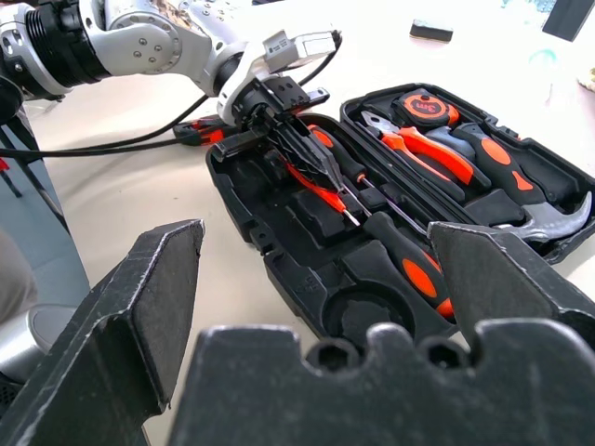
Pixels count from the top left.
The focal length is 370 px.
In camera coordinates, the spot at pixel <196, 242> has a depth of 3.9 in.
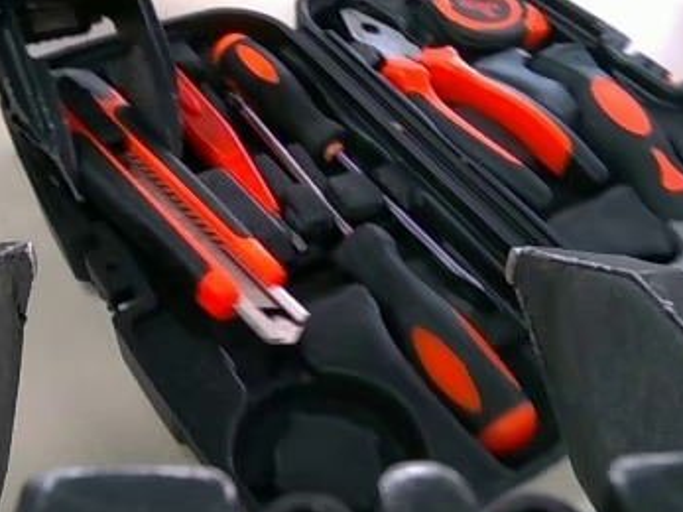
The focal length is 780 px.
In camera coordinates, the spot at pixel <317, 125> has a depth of 12.8 in.
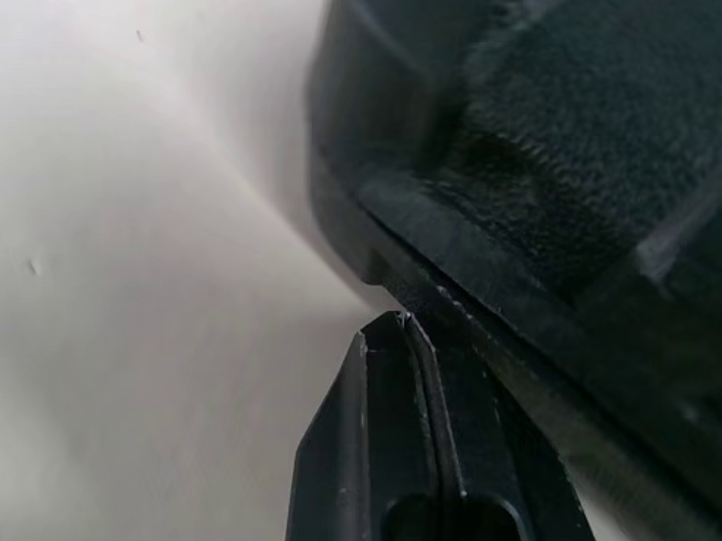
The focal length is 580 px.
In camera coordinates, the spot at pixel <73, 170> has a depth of 4.1 in.
